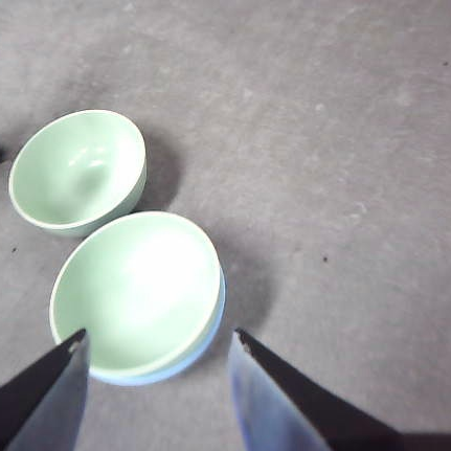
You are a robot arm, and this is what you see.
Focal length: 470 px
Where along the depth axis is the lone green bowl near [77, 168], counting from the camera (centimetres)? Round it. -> 50 centimetres
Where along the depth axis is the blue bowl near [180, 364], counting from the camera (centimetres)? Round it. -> 33 centimetres
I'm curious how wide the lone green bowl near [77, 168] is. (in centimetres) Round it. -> 14 centimetres
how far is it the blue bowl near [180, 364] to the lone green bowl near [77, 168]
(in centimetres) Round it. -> 26 centimetres
